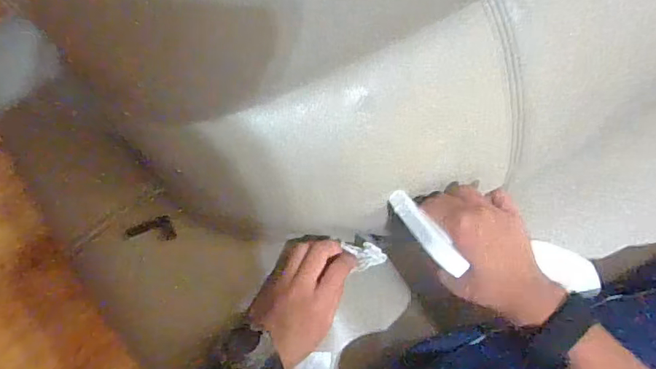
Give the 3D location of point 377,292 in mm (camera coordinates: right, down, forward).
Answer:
(59, 129, 599)

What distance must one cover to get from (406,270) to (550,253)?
170 mm

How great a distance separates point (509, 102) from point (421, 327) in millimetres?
232

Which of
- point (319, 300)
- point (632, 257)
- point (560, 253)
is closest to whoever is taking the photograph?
point (319, 300)

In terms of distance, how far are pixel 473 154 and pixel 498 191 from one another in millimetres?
44

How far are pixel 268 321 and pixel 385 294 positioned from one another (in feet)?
0.646

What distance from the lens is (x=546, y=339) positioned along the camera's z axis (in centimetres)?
42.8

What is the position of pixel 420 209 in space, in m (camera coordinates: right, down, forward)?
(0.082, 0.022, 0.443)

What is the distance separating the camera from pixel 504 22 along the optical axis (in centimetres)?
42.4

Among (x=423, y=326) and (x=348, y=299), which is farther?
(x=348, y=299)

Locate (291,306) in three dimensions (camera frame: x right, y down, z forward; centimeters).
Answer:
(-3.2, 10.7, 44.1)

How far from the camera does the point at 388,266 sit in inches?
23.95

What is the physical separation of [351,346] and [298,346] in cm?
5.9

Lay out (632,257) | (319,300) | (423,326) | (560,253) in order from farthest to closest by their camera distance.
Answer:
1. (632,257)
2. (560,253)
3. (423,326)
4. (319,300)

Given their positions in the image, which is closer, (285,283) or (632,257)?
(285,283)

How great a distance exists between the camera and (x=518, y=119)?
0.476 metres

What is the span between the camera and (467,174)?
484 mm

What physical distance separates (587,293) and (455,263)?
24.7 centimetres

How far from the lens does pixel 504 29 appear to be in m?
0.427

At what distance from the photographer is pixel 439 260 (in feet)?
1.383

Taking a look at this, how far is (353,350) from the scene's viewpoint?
48.4 centimetres

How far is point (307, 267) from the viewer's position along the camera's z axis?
0.453 m

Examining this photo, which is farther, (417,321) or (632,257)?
(632,257)
